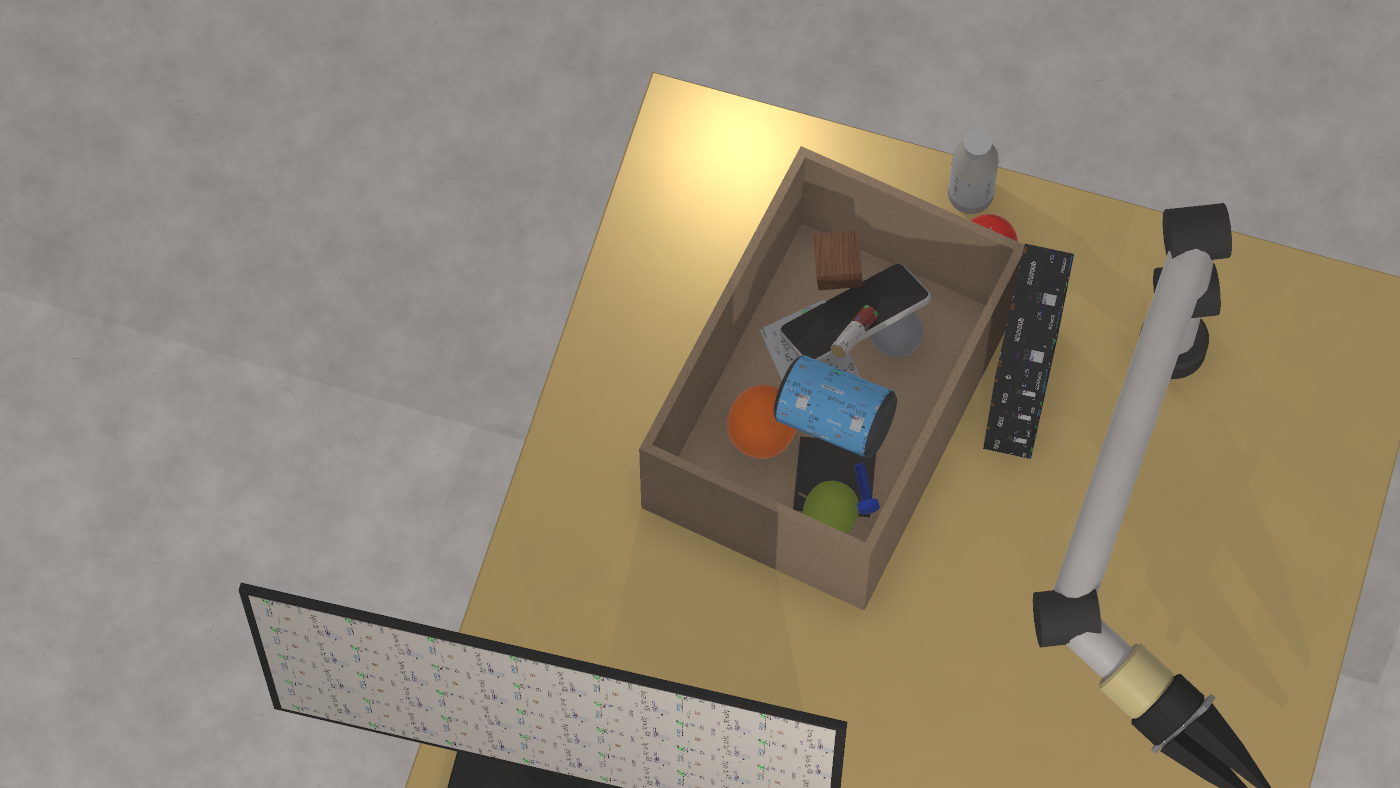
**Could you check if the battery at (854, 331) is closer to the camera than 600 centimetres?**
Yes.

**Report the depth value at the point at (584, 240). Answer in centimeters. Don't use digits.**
Five hundred forty-seven centimetres.

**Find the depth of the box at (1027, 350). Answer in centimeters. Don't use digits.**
Four hundred thirty-four centimetres.

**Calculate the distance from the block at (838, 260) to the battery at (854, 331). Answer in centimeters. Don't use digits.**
Eight centimetres.

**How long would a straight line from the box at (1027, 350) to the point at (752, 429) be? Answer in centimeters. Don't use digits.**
Thirty-one centimetres.

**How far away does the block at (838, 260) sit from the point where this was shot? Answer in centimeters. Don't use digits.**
Four hundred forty-five centimetres.

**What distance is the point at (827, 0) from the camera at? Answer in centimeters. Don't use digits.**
Five hundred sixty centimetres.

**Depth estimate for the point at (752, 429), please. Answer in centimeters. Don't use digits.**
Four hundred forty-five centimetres.

